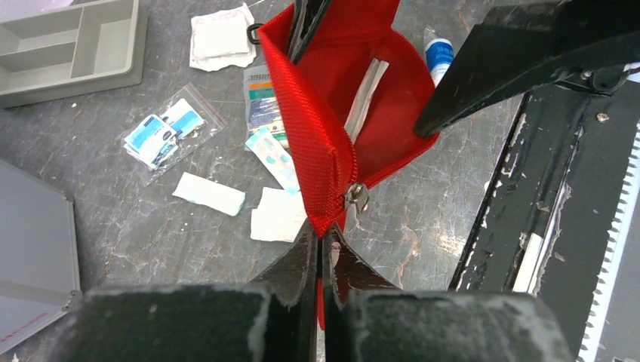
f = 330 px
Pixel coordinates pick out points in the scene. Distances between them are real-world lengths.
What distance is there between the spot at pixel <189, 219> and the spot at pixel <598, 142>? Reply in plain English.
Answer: Measured point to point, the spot at pixel <189, 219> and the spot at pixel <598, 142> are 468 mm apart.
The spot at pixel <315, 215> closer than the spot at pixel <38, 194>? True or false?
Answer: True.
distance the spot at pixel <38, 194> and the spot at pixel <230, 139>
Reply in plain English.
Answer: The straight-line distance between the spot at pixel <38, 194> and the spot at pixel <230, 139> is 218 mm.
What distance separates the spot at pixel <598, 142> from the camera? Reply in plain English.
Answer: The spot at pixel <598, 142> sits 352 mm from the camera.
